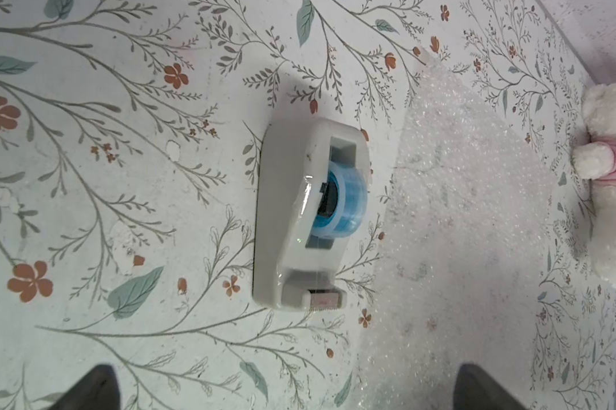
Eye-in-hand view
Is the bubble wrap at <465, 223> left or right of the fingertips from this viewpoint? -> Right
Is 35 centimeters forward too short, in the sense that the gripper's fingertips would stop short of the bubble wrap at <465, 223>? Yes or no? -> No
